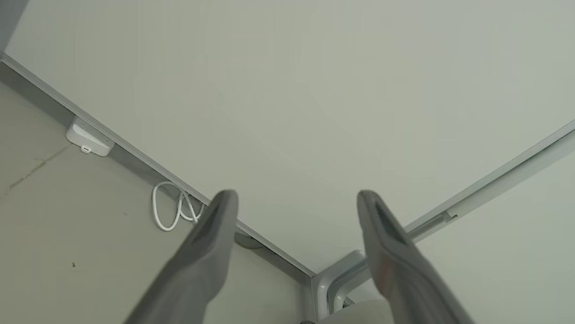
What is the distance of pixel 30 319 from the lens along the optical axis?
1.564 feet

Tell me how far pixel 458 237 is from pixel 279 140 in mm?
580

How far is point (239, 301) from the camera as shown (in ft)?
2.588

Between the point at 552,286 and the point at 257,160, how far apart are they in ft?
3.337

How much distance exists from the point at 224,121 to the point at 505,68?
596mm

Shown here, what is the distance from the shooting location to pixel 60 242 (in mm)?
584

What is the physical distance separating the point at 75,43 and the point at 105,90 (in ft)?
0.317

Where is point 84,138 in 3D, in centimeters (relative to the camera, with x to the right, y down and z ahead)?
(-45.0, -5.2, 74.1)

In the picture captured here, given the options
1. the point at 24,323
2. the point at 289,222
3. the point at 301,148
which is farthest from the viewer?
the point at 289,222

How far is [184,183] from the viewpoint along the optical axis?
0.804m

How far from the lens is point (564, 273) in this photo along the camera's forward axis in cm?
90.8

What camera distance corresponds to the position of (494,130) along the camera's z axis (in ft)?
2.303

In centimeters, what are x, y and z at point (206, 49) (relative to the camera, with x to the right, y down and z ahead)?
(-15.6, -21.6, 64.3)

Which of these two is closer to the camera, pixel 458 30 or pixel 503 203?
pixel 458 30

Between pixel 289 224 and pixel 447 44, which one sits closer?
pixel 447 44

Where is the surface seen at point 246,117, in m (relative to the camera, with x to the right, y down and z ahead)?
(-0.086, -0.095, 0.711)

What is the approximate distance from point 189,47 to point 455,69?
0.530 metres

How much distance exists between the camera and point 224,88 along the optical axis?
0.679 meters

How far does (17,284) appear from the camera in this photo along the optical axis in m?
0.495

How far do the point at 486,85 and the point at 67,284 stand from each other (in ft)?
2.863

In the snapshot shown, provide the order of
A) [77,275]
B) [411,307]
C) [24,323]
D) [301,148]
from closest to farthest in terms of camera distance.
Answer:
[411,307] < [24,323] < [77,275] < [301,148]

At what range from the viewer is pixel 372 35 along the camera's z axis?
617 millimetres
